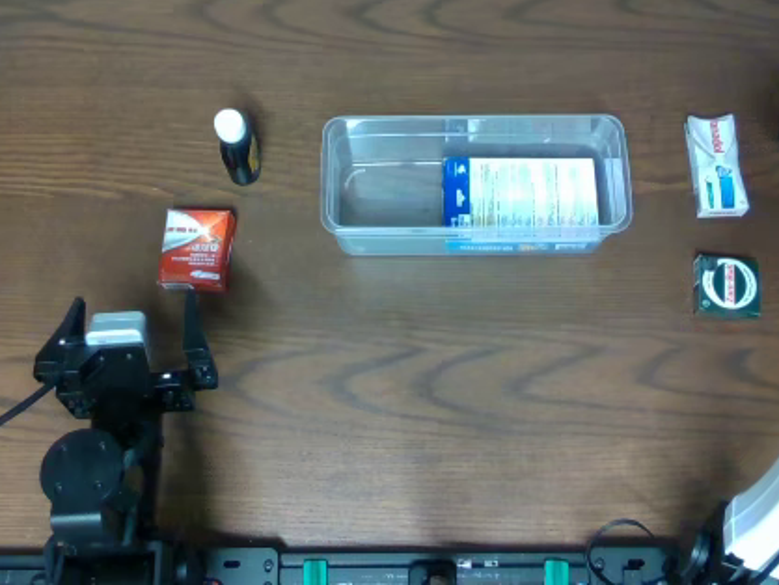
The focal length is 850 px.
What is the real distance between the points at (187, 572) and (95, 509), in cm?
16.9
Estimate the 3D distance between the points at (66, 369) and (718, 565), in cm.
54.9
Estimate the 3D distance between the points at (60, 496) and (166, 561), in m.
0.12
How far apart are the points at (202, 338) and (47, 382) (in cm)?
13.6
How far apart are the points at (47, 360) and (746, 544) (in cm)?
57.2
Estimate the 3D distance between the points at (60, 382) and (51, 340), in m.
0.04
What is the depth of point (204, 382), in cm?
74.5
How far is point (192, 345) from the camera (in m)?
0.71
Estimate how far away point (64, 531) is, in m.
0.57
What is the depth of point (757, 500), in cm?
66.5
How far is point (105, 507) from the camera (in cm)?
58.2
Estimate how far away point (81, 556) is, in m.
0.65
